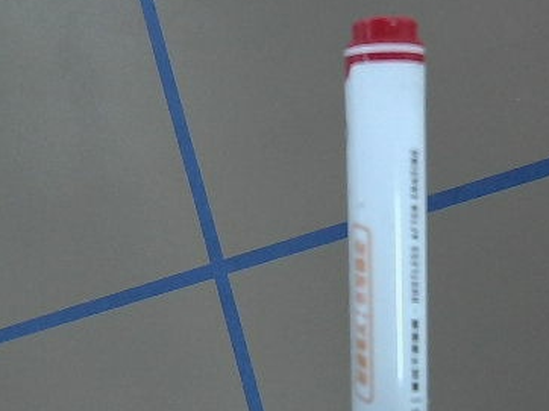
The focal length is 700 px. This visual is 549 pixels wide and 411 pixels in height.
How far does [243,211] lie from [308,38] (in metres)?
0.122

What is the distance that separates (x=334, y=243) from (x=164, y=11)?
20.2cm

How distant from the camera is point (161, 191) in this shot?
1.630 feet

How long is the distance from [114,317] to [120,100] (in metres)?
0.153

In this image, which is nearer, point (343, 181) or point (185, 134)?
point (343, 181)

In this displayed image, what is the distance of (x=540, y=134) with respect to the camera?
1.325ft

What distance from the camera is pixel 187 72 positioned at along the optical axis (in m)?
0.490

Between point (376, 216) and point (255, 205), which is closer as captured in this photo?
point (376, 216)

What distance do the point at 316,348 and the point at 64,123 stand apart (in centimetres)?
24.5

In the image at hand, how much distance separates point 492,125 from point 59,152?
0.308 m

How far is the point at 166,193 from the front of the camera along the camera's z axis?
496 millimetres

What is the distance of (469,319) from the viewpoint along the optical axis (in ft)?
1.374

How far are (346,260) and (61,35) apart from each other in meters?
0.269

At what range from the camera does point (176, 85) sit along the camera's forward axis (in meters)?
0.493

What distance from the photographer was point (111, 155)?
0.512m

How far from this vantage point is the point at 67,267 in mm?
524

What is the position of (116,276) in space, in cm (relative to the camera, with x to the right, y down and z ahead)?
(-11.1, 5.0, 50.9)

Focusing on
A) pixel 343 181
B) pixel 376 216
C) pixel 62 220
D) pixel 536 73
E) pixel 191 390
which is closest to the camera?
pixel 376 216

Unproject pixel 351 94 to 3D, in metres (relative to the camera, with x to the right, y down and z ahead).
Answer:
(0.014, -0.020, 0.124)

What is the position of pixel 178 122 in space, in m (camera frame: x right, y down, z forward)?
(-0.066, -0.058, 0.493)

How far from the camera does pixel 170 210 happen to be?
49.4cm

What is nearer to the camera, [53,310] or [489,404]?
[489,404]

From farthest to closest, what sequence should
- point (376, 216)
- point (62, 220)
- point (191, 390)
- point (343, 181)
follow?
1. point (62, 220)
2. point (191, 390)
3. point (343, 181)
4. point (376, 216)
